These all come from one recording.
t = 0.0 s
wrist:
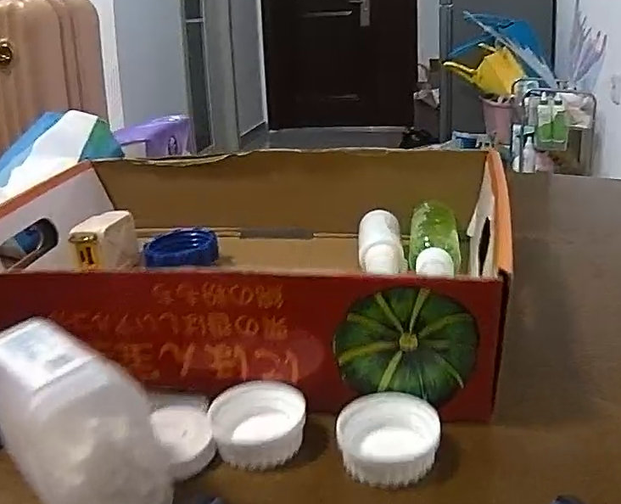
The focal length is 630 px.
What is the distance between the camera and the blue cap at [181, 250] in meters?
0.439 m.
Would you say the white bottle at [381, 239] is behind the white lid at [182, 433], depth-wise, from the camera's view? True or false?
True.
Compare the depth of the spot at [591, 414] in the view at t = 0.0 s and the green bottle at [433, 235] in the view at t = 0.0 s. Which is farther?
The green bottle at [433, 235] in the view at t = 0.0 s.
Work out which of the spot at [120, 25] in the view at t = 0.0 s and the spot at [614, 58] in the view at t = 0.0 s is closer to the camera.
The spot at [614, 58] in the view at t = 0.0 s.
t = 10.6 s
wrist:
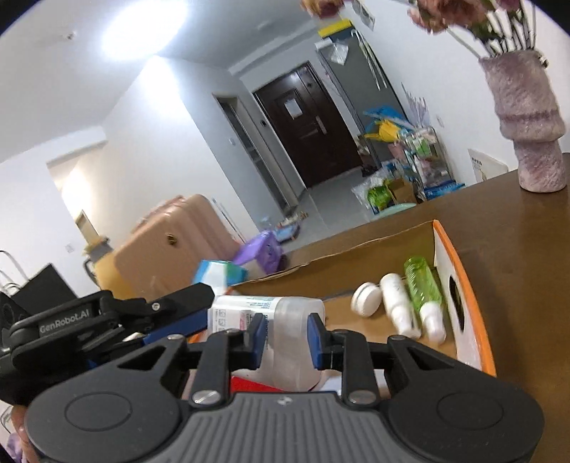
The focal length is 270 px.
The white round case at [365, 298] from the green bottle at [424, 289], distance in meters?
0.069 m.
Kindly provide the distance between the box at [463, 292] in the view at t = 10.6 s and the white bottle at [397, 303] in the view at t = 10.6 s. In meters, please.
0.092 m.
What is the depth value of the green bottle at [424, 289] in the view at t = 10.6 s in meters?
0.261 m.
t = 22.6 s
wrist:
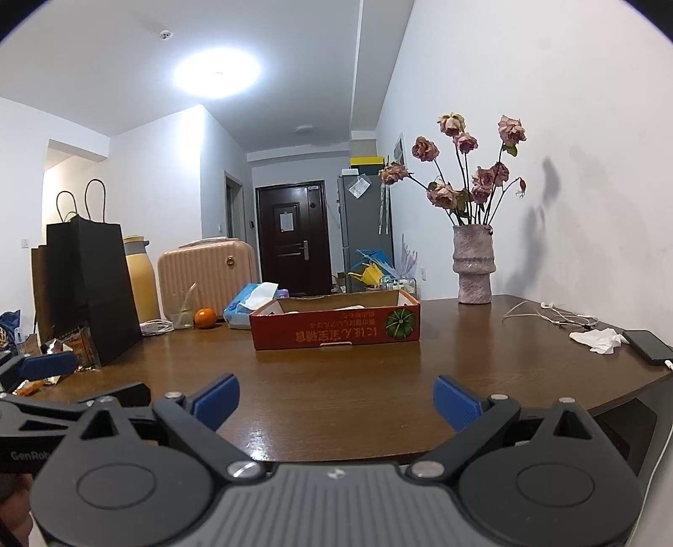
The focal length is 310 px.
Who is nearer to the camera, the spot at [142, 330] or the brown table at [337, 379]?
The brown table at [337, 379].
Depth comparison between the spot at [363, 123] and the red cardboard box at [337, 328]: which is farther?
The spot at [363, 123].
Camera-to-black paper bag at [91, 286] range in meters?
0.507 m.
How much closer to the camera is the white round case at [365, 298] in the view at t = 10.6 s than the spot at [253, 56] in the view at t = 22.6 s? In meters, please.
1.743 m.
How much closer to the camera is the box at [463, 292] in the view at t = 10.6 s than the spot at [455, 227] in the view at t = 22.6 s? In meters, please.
0.708 m.
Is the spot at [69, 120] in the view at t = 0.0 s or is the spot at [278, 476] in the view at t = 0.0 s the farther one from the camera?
The spot at [69, 120] in the view at t = 0.0 s.
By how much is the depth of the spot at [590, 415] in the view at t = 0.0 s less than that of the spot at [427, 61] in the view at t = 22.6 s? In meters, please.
1.130 m.
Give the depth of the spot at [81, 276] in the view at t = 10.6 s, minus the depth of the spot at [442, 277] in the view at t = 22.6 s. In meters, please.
0.320 m.
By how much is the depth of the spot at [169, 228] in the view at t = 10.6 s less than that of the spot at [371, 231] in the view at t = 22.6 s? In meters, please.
2.901 m.
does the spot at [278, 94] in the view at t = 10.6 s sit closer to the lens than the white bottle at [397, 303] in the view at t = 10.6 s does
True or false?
False.
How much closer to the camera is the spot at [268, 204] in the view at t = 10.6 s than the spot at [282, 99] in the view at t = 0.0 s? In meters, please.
1.532 m.
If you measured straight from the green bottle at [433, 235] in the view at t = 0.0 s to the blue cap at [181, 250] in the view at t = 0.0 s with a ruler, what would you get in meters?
0.174 m.
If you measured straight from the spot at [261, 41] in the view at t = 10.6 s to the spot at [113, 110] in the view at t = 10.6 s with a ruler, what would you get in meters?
2.475 m.
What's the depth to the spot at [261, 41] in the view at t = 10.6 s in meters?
3.143 m.
